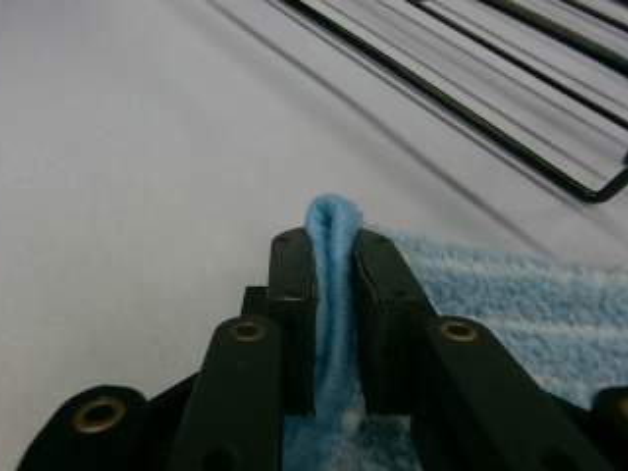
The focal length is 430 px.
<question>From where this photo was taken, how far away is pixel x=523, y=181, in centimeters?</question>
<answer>15.4</answer>
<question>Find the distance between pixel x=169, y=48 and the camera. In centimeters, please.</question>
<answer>18.9</answer>
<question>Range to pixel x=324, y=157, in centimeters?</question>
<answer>15.9</answer>
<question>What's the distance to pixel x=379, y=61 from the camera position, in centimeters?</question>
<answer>18.3</answer>
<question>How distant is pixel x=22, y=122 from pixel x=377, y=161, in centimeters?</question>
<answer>14.5</answer>
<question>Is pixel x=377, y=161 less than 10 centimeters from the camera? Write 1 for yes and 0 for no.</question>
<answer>0</answer>
